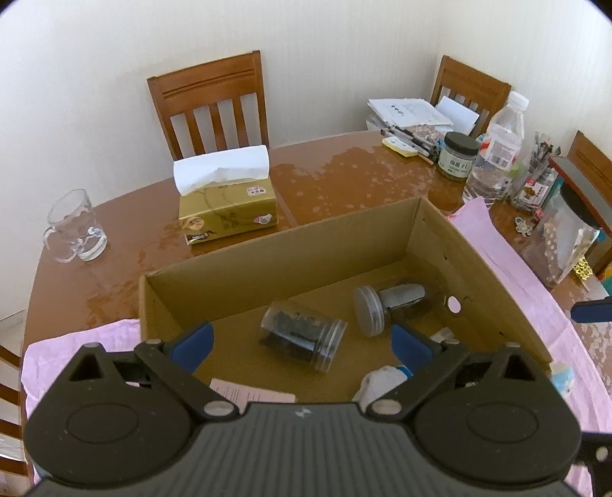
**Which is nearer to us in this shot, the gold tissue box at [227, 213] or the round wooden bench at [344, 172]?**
The gold tissue box sits closer.

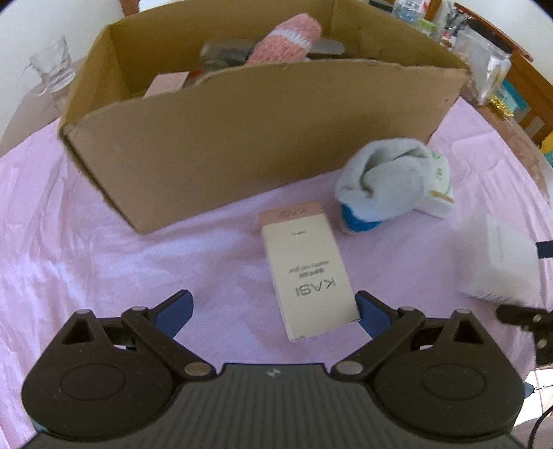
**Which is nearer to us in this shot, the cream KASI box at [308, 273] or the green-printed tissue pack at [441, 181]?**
The cream KASI box sits closer.

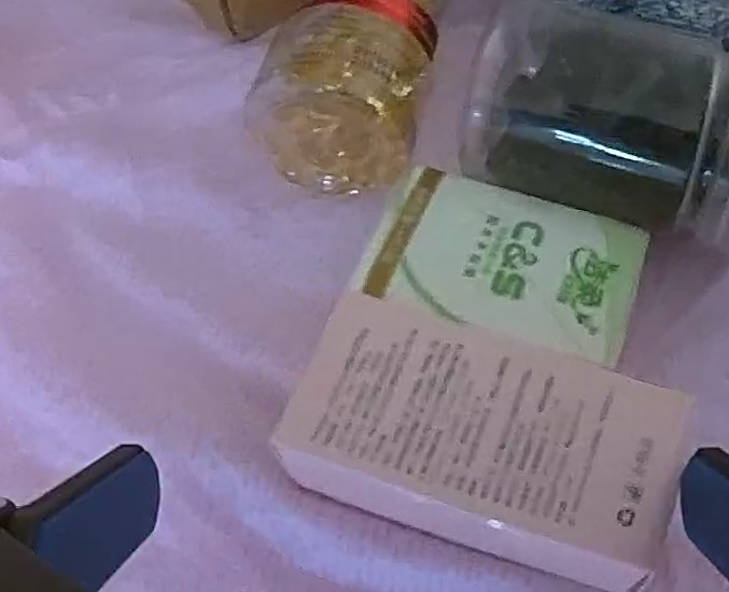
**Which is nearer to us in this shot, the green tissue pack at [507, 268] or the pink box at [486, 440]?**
The pink box sits closer.

